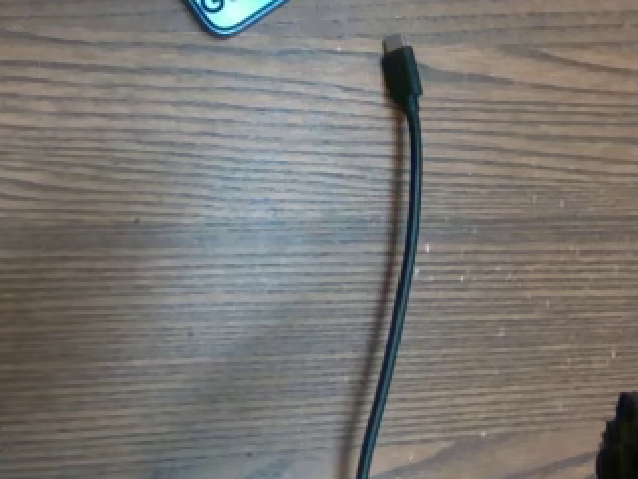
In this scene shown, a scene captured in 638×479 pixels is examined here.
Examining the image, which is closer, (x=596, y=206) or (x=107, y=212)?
(x=107, y=212)

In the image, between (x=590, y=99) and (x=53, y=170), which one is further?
(x=590, y=99)

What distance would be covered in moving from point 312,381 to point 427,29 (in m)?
0.151

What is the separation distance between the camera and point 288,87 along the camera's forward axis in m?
0.257

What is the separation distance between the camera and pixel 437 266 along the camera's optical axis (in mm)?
272

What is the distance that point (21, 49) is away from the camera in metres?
0.233

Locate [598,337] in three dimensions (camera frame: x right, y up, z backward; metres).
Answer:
(0.122, -0.042, -0.290)

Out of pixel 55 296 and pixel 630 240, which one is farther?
pixel 630 240

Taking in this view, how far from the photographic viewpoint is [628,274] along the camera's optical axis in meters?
0.294

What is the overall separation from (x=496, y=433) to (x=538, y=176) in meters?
0.110

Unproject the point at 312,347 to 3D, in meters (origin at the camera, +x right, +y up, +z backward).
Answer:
(-0.003, -0.042, -0.260)

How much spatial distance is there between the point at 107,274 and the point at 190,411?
0.197 ft

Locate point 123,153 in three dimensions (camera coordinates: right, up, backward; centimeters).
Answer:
(-7.3, 3.2, -24.2)

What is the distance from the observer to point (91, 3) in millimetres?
239

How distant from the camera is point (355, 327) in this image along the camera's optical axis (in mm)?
264

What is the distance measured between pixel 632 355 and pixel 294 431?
15.4 cm

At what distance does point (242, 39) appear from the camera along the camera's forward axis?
0.827ft

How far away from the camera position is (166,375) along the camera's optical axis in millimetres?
247

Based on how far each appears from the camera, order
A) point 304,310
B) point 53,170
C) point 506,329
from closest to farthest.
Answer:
point 53,170 → point 304,310 → point 506,329

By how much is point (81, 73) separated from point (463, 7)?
0.159 m

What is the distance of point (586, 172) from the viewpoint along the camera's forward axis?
0.288 m

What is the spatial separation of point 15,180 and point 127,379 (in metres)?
0.084

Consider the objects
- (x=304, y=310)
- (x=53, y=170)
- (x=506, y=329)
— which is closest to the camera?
(x=53, y=170)
